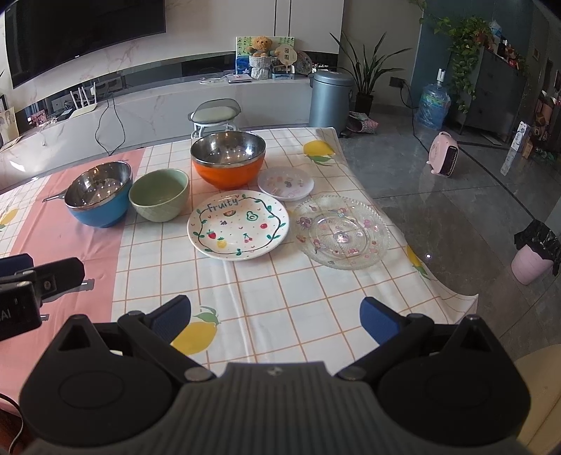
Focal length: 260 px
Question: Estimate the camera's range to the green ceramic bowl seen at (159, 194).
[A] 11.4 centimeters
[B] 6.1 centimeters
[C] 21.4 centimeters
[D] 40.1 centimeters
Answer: [D] 40.1 centimeters

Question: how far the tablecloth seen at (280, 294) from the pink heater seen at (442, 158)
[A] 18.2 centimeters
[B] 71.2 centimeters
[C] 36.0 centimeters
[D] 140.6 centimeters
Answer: [D] 140.6 centimeters

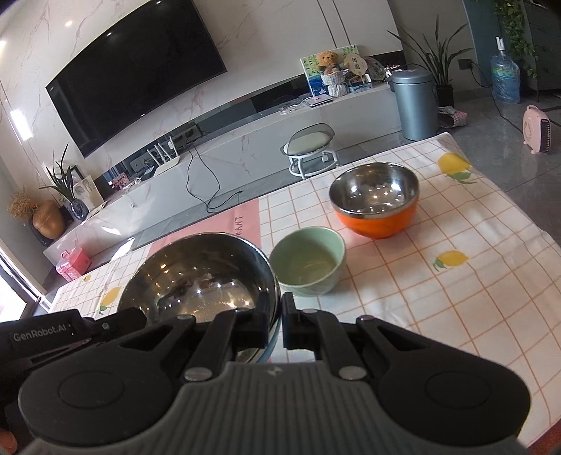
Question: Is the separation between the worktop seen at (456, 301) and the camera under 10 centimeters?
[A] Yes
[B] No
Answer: [B] No

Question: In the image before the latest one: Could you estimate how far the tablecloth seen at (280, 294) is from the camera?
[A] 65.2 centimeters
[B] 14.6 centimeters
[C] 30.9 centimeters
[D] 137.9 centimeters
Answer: [C] 30.9 centimeters

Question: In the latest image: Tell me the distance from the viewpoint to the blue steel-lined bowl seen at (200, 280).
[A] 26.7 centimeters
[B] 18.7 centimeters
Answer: [B] 18.7 centimeters

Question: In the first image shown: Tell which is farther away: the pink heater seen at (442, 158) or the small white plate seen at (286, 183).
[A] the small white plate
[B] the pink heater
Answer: [B] the pink heater

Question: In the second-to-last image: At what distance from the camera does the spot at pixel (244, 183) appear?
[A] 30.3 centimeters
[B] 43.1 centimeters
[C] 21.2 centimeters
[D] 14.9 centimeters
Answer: [B] 43.1 centimeters

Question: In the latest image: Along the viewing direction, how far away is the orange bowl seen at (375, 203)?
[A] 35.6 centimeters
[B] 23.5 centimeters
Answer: [A] 35.6 centimeters

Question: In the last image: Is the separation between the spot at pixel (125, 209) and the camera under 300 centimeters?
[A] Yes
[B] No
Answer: [A] Yes

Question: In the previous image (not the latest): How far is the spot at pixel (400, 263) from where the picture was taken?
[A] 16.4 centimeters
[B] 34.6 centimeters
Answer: [B] 34.6 centimeters

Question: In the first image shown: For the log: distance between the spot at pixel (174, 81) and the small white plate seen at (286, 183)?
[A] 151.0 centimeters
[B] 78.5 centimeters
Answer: [A] 151.0 centimeters

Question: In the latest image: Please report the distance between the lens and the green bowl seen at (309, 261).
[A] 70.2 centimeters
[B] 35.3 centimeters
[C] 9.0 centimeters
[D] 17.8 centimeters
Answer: [B] 35.3 centimeters

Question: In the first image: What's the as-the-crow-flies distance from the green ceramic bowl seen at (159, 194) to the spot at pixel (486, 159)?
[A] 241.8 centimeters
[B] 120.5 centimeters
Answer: [A] 241.8 centimeters

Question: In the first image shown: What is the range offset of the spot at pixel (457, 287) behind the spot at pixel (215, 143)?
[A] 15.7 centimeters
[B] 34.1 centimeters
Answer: [B] 34.1 centimeters

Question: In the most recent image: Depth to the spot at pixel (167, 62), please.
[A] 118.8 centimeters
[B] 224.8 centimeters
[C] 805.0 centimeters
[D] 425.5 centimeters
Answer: [A] 118.8 centimeters

